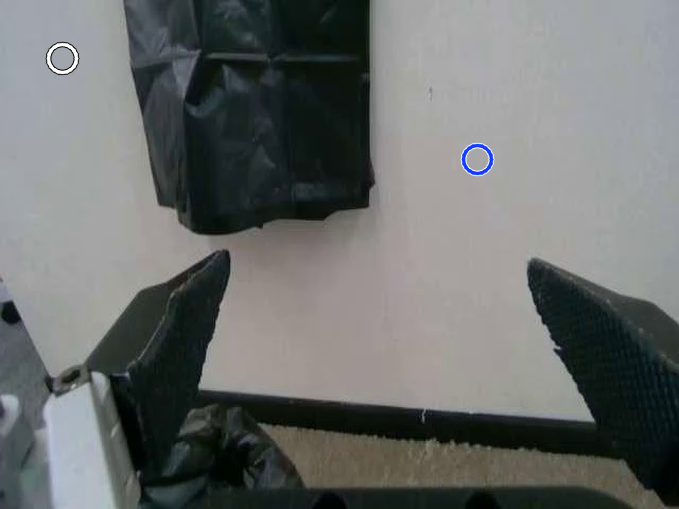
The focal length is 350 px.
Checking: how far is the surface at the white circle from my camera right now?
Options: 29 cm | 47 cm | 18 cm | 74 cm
47 cm
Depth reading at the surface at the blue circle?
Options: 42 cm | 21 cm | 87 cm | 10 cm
42 cm
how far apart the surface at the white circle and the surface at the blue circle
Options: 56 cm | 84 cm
56 cm
